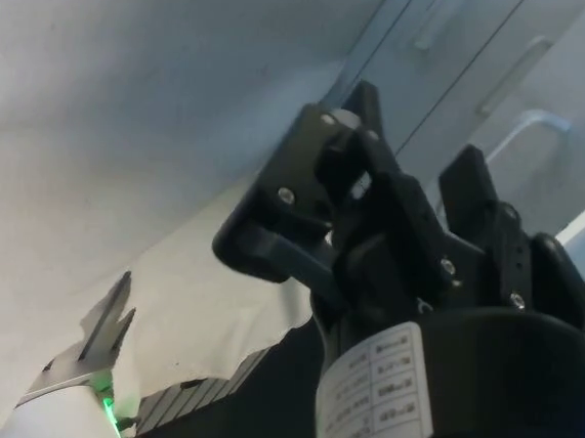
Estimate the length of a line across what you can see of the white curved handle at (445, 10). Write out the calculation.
Actual size ≈ 1.9 cm
Edges: (435, 1), (454, 17)
Size in pixels = √((454 - 435)² + (17 - 1)²) = 25 px
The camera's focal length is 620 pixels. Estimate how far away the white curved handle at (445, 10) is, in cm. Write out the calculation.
Distance from the camera = focal length · actual size / size in pixels = 620 · 1.9 / 25 = 47.1 cm
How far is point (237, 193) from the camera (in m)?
0.617
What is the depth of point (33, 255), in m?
0.500
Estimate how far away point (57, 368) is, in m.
0.685
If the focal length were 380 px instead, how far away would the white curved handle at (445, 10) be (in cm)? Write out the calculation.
Distance from the camera = focal length · actual size / size in pixels = 380 · 1.9 / 25 = 28.9 cm
